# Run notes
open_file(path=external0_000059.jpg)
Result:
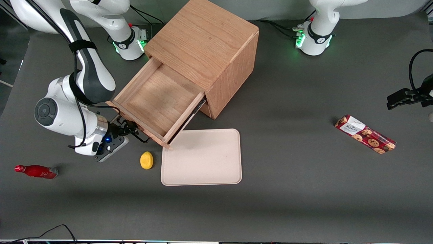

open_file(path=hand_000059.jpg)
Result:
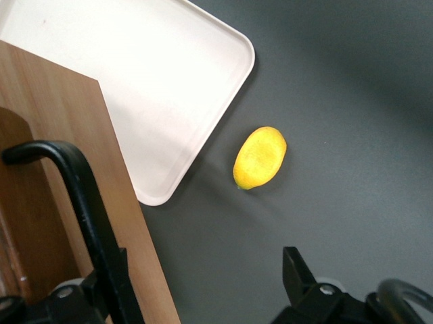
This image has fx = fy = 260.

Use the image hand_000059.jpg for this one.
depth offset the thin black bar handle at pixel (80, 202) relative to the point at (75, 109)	-8.0 cm
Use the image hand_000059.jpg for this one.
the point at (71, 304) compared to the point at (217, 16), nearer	the point at (71, 304)
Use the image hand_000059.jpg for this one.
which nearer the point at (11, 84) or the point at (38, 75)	the point at (11, 84)
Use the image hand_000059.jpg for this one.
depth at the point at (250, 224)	36.4 cm
